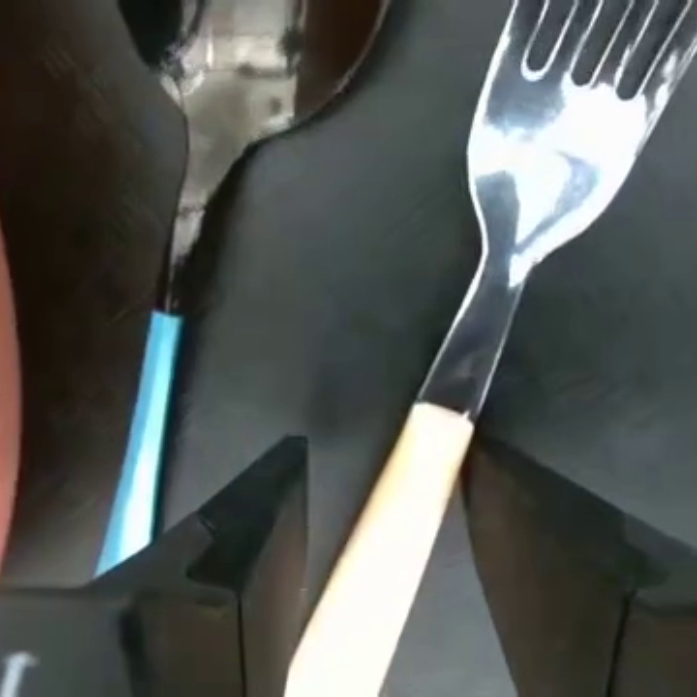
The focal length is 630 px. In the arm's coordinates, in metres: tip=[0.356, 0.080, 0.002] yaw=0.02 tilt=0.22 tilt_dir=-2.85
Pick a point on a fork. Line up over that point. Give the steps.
Fork: pixel (475, 368)
Spot straight below the gripper: (380, 458)
Gap right in the image ≈ 0.014 m
Gap up in the image ≈ 0.016 m
Image right, in the arm's axes = (cos(yaw), sin(yaw)) = (cos(0.02), sin(0.02)) = (1.000, 0.020)
Image up, in the arm's axes = (-sin(yaw), cos(yaw)) = (-0.020, 1.000)
Move = gap right * image right + gap up * image up = 0.014 * (1.000, 0.020) + 0.016 * (-0.020, 1.000) = (0.014, 0.016) m
Target = tip + move = (0.356, 0.080) + (0.014, 0.016) = (0.370, 0.096) m
Distance to move = sqrt(0.014^2 + 0.016^2) = 0.021 m
Already lined up (within 0.02 m)? 0.021 >= 0.02, so no
